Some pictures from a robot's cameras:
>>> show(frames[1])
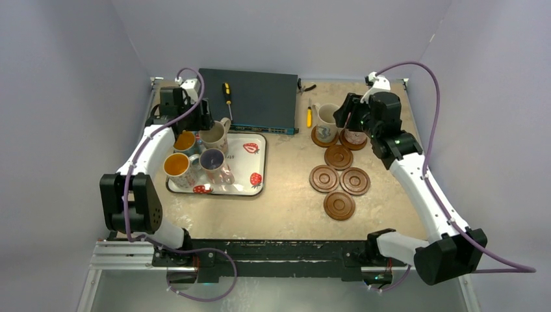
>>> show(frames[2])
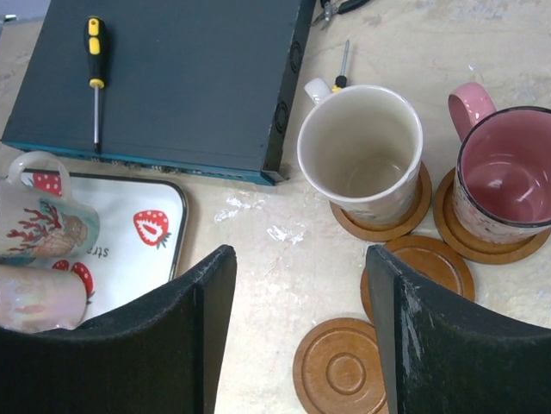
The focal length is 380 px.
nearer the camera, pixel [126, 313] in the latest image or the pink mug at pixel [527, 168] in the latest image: pixel [126, 313] in the latest image
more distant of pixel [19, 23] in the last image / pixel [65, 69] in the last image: pixel [19, 23] in the last image
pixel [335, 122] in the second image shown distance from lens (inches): 12.2
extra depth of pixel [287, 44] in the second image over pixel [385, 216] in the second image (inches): 4.1
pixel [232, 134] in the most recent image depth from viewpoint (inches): 17.4
